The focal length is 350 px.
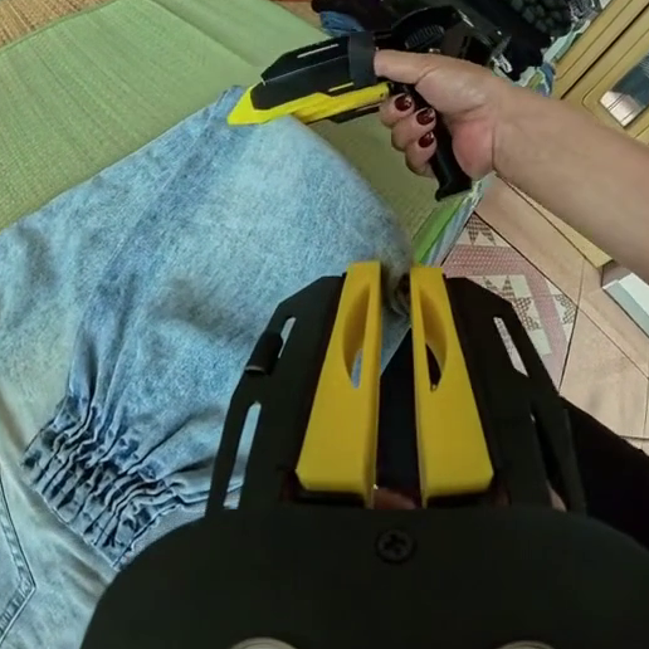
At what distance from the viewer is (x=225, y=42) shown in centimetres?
46.0

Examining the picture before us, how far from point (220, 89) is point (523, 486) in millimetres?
530

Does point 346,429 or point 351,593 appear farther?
point 346,429

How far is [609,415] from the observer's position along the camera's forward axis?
3.720ft

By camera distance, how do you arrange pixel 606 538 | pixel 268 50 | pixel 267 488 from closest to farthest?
pixel 606 538
pixel 267 488
pixel 268 50

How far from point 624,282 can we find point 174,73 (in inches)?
82.47

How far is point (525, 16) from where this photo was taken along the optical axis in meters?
0.413

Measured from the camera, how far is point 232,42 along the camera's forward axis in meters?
0.462

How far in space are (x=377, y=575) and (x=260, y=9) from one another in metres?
0.822

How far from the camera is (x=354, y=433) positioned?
0.074m

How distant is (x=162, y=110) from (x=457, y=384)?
472mm

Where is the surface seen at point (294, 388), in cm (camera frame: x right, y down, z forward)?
(-0.7, 1.5, 8.5)

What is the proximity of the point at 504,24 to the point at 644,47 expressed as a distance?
3.431ft

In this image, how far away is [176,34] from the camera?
439mm

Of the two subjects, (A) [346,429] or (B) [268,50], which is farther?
(B) [268,50]

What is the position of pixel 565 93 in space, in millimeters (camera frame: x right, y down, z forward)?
(1017, -1002, 1080)

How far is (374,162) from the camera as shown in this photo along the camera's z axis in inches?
16.18

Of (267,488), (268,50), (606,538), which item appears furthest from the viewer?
(268,50)

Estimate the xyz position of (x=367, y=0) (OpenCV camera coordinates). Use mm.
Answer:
(52, -633, 512)

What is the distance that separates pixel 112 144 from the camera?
343 mm

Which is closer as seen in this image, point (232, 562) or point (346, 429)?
point (232, 562)

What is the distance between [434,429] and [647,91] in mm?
1791

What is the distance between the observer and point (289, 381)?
86 mm
